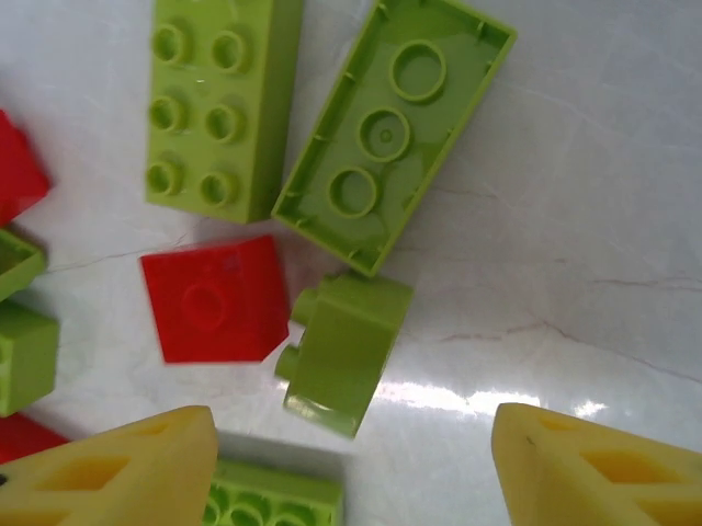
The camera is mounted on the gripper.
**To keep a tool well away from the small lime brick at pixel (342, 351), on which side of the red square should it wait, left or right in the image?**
Left.

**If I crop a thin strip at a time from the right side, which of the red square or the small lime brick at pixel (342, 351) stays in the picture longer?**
The red square.

